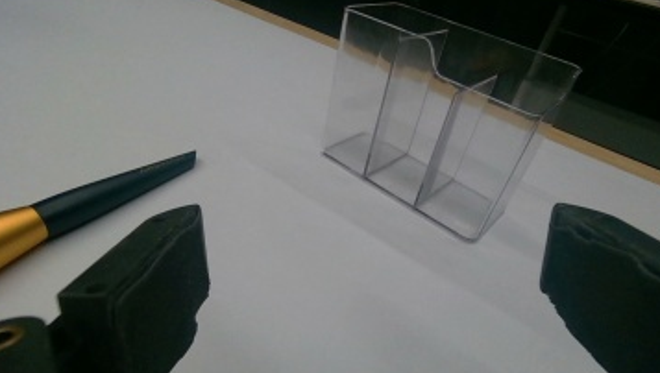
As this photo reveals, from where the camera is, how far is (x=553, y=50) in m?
1.548

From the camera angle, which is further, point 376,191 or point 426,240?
point 376,191

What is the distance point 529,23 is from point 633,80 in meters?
0.471

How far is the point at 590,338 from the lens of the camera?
0.076 metres

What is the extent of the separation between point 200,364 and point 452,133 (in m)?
0.166

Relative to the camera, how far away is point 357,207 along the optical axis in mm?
251

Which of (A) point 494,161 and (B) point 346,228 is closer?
(A) point 494,161

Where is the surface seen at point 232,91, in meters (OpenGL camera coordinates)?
(-0.085, 0.083, -0.354)

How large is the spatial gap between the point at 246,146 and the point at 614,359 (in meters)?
0.249

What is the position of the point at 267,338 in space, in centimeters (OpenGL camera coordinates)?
(-2.6, -6.4, -16.8)

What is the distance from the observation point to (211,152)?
0.272 meters

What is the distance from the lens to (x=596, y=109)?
154.6 cm

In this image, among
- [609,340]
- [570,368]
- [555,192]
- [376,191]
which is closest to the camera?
[609,340]

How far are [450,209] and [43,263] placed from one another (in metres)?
0.210

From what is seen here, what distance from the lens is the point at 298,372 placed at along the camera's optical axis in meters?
0.159

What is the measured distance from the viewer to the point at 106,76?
1.100 ft

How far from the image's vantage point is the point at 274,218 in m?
0.230

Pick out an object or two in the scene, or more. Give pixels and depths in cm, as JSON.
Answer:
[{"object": "organizer", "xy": [450, 115], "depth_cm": 21.3}, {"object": "brush", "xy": [65, 209], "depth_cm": 19.0}]
